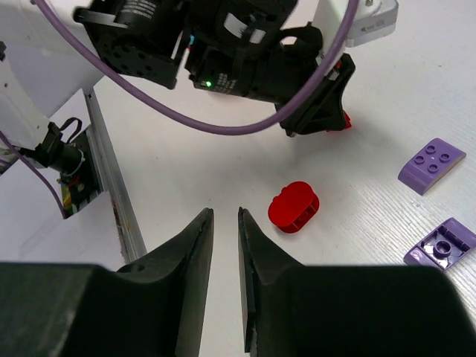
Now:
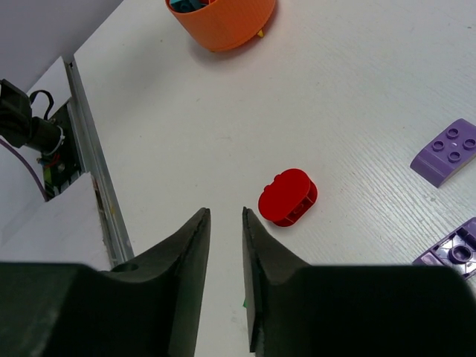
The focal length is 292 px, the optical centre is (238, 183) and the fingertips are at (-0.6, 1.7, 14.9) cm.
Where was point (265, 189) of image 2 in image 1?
[273, 199]
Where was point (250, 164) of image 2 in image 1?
[259, 180]
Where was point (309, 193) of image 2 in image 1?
[312, 202]
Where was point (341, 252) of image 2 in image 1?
[341, 253]
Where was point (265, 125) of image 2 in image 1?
[272, 146]
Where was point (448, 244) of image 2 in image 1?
[432, 241]
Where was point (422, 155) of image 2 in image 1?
[406, 167]
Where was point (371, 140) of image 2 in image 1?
[365, 158]
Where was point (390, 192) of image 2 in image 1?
[382, 200]
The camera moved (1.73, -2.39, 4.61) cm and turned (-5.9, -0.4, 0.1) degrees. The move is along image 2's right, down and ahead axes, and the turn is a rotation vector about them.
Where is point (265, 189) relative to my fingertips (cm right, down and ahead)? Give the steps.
Same point in image 1: (273, 199)
Lens distortion: small
With the camera's turn undone = (273, 199) rotated by (5.9, 0.4, -0.1) degrees = (275, 169)
Parallax in y = 169 - 189 = -20 px
Pixels from centre = 169 - 183 = -14 px
Depth = (focal length * move down - pixels from centre * move ahead) / parallax = (292 * (-2.39) - (-14) * 4.61) / (-20) = (-697.88 - (-64.54)) / (-20) = -633.34 / (-20) = 31.7 cm
Right of the camera = (x - centre x) * depth / focal length = (265 - 238) * 31.7 / 292 = 2.9 cm
Down from the camera = (y - centre y) * depth / focal length = (189 - 183) * 31.7 / 292 = 0.7 cm
From the fingertips = (right, down, depth) - fingertips = (2.9, 0.7, 31.7) - (-0.6, 1.7, 14.9) = (3.5, -1.0, 16.8) cm
Between the fingers? no
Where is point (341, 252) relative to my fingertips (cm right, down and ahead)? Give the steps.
Same point in image 1: (341, 253)
Lens distortion: small
With the camera's turn undone = (341, 253) rotated by (5.9, 0.4, -0.1) degrees = (341, 222)
Parallax in y = 222 - 252 = -30 px
Pixels from centre = 222 - 183 = 39 px
Depth = (focal length * move down - pixels from centre * move ahead) / parallax = (292 * (-2.39) - 39 * 4.61) / (-30) = (-697.88 - 179.79) / (-30) = -877.67 / (-30) = 29.3 cm
Right of the camera = (x - centre x) * depth / focal length = (341 - 238) * 29.3 / 292 = 10.3 cm
Down from the camera = (y - centre y) * depth / focal length = (252 - 183) * 29.3 / 292 = 6.9 cm
From the fingertips = (right, down, depth) - fingertips = (10.3, 6.9, 29.3) - (-0.6, 1.7, 14.9) = (10.9, 5.2, 14.4) cm
Between the fingers? no
